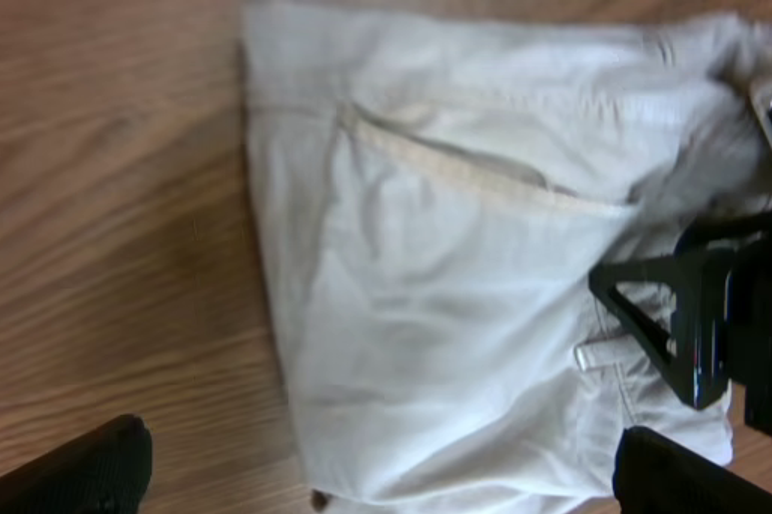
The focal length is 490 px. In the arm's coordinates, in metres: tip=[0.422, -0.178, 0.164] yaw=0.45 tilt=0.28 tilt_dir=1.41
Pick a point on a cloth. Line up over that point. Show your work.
Cloth: pixel (485, 155)
Where the gripper would land: (336, 277)
Error right in the picture ≈ 0.068 m
Error up in the picture ≈ 0.057 m
Picture right, in the arm's axes = (cos(yaw), sin(yaw)) = (cos(0.45), sin(0.45)) = (0.900, 0.435)
Picture up, in the arm's axes = (-sin(yaw), cos(yaw)) = (-0.435, 0.900)
Move = error right × picture right + error up × picture up = 0.068 × (0.900, 0.435) + 0.057 × (-0.435, 0.900) = (0.036, 0.081) m
Goal = tip + move = (0.422, -0.178) + (0.036, 0.081) = (0.458, -0.097) m
Distance to move = √(0.036² + 0.081²) = 0.089 m
Already lined up (within 0.02 m)? 0.089 ≥ 0.02, so no
